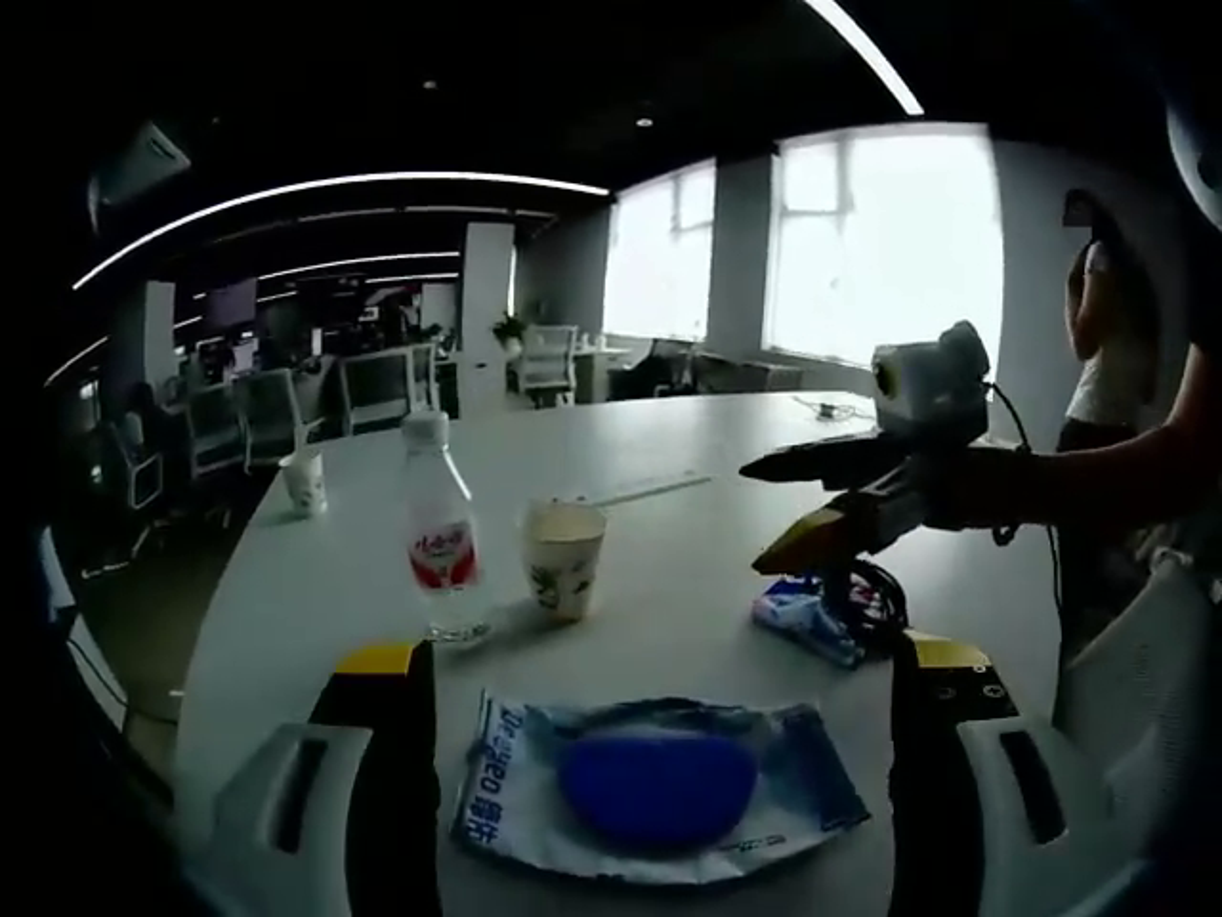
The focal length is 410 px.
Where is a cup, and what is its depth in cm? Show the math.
Pixel: (554, 520)
Endpoints: (547, 610), (569, 503)
Apparent span = √((569 - 547)² + (610 - 503)²) = 109 px
Actual span ≈ 9.1 cm
Depth = focal length × actual span / apparent span = 410 × 9.1 / 109 = 34.2 cm
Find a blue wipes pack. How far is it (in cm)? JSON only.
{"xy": [673, 791], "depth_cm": 16.6}
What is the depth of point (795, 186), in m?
2.342
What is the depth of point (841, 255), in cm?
221.9
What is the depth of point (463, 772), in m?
0.168
